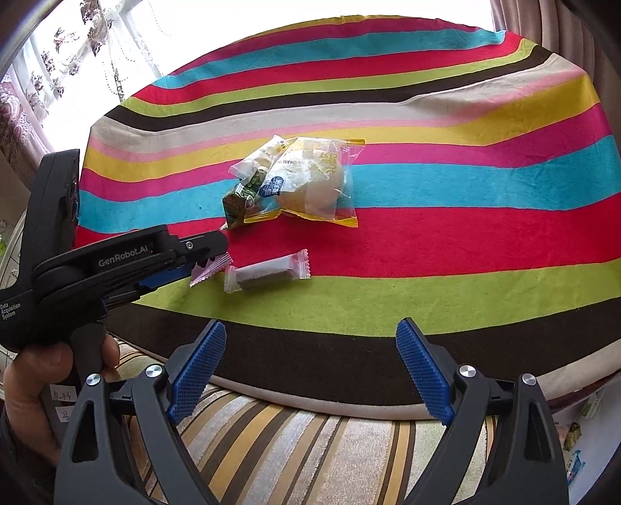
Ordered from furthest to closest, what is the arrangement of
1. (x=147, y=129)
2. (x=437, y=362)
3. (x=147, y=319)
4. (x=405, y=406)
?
(x=147, y=129) > (x=147, y=319) > (x=405, y=406) > (x=437, y=362)

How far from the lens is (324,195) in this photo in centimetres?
18.2

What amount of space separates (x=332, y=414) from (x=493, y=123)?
0.357m

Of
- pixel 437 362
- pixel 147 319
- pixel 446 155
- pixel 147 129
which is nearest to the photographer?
pixel 437 362

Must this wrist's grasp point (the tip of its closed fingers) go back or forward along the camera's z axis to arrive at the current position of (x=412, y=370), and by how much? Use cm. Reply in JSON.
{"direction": "back", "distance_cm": 4.1}

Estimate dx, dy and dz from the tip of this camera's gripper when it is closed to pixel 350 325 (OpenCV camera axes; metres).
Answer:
(0.025, 0.008, 0.024)

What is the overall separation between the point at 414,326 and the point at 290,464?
98mm

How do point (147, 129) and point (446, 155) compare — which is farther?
point (147, 129)

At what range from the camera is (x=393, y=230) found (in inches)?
7.29

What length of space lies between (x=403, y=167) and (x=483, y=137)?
5.43 inches

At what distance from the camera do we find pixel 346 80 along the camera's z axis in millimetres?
342

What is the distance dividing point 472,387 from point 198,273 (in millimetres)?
180

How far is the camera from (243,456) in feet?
0.313

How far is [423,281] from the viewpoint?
157 mm

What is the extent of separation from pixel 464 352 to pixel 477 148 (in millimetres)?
241

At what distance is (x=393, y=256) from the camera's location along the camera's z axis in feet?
0.568

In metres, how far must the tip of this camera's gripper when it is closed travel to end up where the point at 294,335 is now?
0.036

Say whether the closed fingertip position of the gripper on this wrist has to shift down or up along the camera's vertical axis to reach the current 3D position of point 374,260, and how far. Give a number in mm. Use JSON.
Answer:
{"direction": "up", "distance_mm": 35}

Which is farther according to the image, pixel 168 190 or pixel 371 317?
pixel 168 190

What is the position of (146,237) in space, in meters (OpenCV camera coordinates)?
(-0.080, -0.010, 0.096)

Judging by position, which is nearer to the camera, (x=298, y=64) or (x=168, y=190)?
(x=168, y=190)

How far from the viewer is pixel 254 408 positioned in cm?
13.6

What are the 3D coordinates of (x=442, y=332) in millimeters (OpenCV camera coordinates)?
(86, 48, 135)

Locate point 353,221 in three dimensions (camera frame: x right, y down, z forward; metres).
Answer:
(0.031, -0.028, 0.178)

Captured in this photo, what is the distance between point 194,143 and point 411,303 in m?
0.411

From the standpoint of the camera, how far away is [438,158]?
0.220 m

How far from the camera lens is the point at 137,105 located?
0.347 meters
